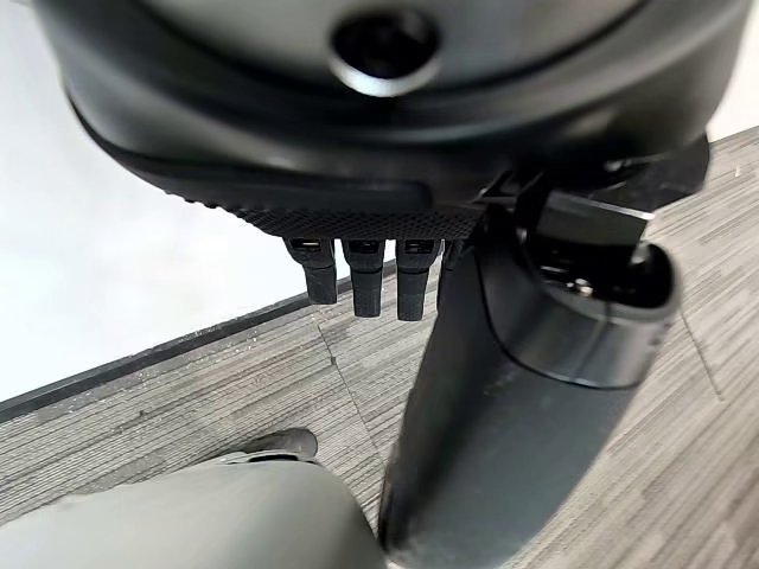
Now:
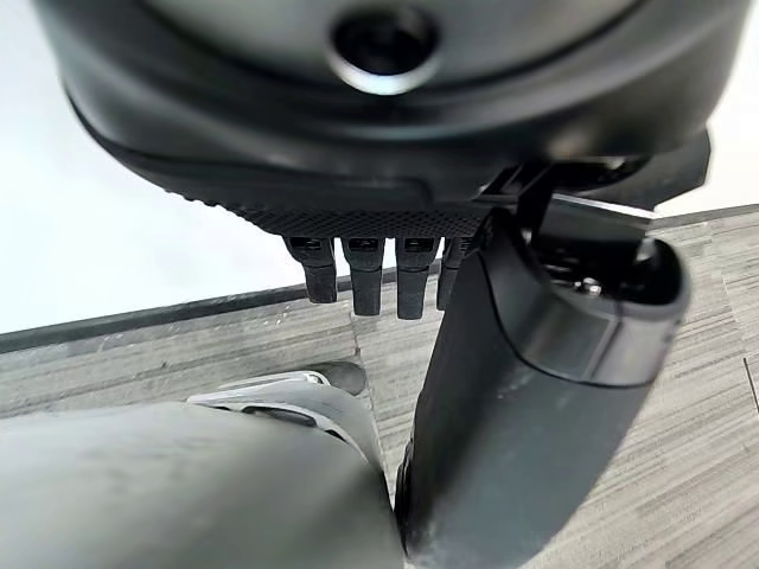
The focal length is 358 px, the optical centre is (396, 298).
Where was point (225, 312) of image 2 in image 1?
[195, 348]
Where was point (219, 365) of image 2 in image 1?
[199, 401]
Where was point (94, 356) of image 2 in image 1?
[65, 419]
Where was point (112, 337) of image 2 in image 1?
[80, 396]
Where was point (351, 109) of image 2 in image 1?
on the gripper
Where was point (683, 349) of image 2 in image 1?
hidden
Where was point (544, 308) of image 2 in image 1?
on the gripper
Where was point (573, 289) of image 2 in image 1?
on the gripper
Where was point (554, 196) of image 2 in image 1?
on the gripper
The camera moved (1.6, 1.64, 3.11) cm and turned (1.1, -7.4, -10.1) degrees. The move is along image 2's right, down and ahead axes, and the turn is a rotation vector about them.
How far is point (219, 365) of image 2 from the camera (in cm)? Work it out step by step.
Match in image 1: (199, 401)
Lens distortion: small
With the camera's turn undone = (199, 401) rotated by (-1.1, 7.4, 10.1) degrees = (240, 372)
Parallax in x = 240 - 219 = 21 px
Pixels from centre = 240 - 396 = -156 px
Depth = (focal length * move right - pixels from centre * move ahead) / parallax = (358 * 1.6 - (-156) * 3.11) / 21 = (572.8 - (-485.16)) / 21 = 1057.96 / 21 = 50.4 cm
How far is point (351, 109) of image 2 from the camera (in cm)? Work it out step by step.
Match in image 1: it moves with the camera, so can't triangulate
Estimated depth ≈ 4.6 cm
